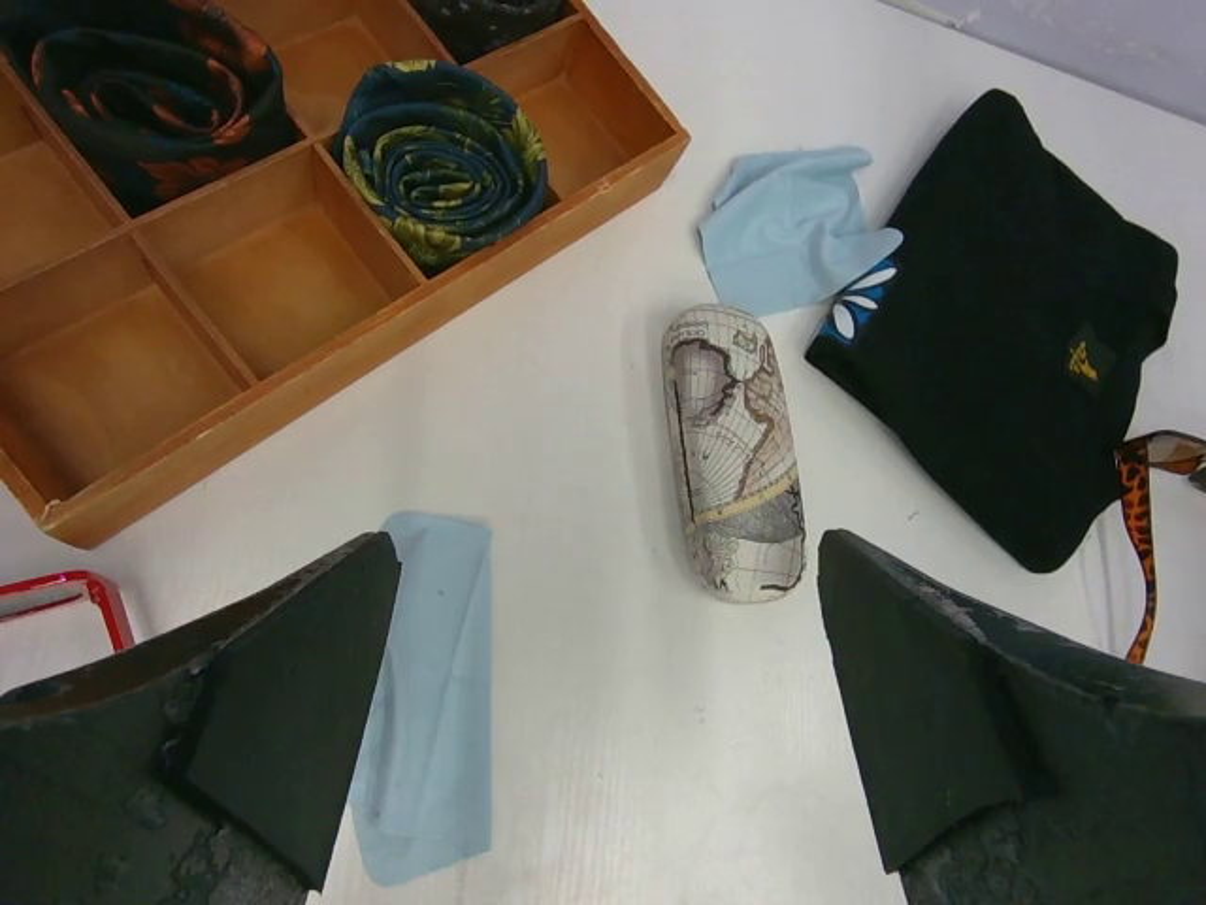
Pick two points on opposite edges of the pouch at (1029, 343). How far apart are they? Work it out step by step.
Actual size ≈ 21.7 cm
Edges: (893, 215), (1126, 434)
Apparent size = √((1126 − 893)² + (434 − 215)²) = 320 px
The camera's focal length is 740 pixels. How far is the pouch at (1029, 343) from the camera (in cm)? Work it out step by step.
Distance from the camera = focal length × actual size / apparent size = 740 × 21.7 / 320 = 50.2 cm
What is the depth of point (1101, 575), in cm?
46.6
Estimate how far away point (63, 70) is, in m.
0.28
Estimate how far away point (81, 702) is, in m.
0.07
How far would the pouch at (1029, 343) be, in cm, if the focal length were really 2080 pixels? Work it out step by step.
Distance from the camera = focal length × actual size / apparent size = 2080 × 21.7 / 320 = 141.1 cm
